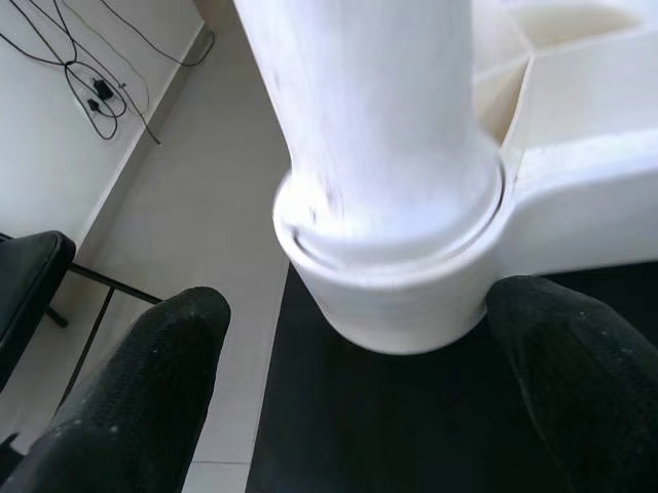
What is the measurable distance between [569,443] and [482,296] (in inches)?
1.45

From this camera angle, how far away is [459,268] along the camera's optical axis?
89 millimetres

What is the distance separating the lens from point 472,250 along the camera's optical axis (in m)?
0.088

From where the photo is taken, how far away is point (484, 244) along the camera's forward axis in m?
0.089

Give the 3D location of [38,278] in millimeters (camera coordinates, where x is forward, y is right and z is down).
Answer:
(867, -615, 62)

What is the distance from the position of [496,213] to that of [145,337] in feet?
0.243

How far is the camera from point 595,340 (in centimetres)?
6.8

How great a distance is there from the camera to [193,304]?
8.7cm

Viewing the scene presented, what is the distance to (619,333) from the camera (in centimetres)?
6.7

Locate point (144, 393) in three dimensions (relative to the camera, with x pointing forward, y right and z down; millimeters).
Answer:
(65, -29, 23)

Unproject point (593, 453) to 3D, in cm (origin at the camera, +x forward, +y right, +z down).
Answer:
(6.5, 4.1, 3.2)

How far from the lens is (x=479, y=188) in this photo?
90 mm

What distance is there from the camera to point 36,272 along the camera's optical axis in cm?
87.5

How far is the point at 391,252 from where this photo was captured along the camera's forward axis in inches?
3.54

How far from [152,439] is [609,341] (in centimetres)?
7.3

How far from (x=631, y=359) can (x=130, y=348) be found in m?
0.080

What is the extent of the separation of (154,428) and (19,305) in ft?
3.164
